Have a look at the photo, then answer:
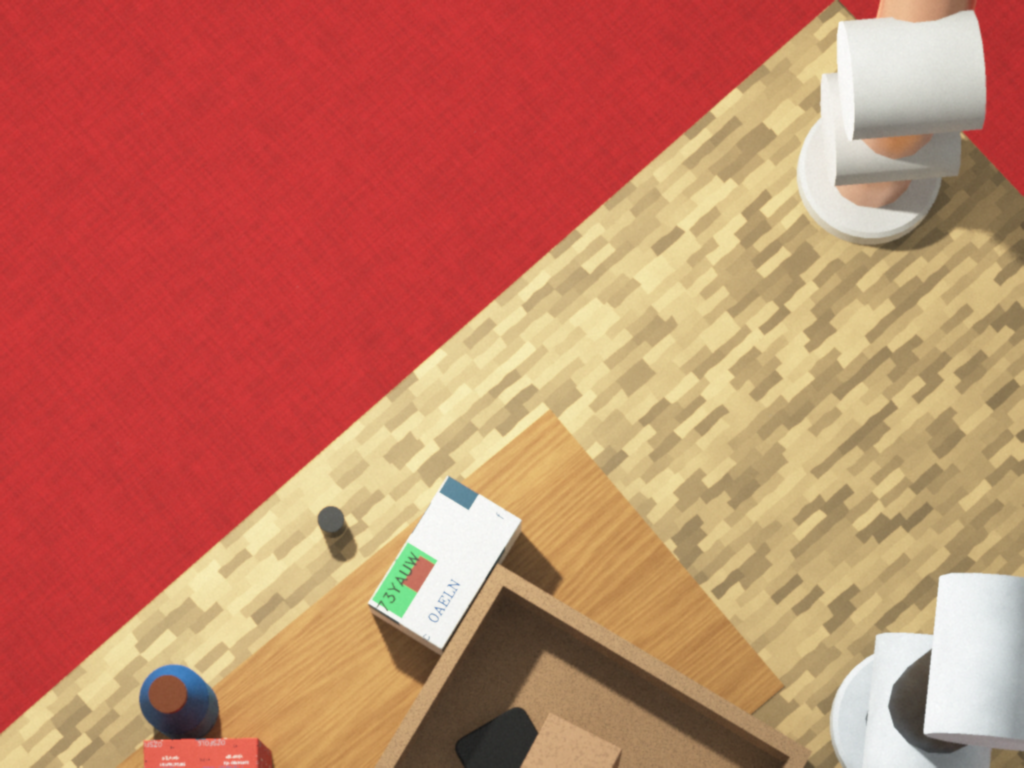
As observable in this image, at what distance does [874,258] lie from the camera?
3.06m

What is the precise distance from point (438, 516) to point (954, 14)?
60.4 centimetres

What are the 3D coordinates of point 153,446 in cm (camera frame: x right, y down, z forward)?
(-38.4, 6.7, 382.4)

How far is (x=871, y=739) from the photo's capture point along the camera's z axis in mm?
2794

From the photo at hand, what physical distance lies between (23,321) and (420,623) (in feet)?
3.45

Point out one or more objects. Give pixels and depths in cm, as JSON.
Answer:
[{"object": "bottle", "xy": [178, 702], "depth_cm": 283.1}]

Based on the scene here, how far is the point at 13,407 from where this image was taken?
12.569 ft

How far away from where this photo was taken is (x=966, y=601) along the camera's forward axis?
2375mm

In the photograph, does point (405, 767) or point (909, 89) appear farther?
point (405, 767)

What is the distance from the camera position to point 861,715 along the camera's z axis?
295.9cm

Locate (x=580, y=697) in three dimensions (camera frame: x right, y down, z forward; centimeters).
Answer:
(5.7, 26.3, 299.2)

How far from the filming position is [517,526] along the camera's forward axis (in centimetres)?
294.7

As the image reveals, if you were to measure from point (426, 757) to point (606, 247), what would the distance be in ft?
1.52

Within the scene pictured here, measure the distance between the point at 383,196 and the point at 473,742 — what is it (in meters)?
1.03

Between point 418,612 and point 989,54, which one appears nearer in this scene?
point 418,612

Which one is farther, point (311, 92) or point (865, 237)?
point (311, 92)

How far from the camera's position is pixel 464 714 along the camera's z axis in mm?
2990

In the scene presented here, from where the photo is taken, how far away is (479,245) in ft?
12.67
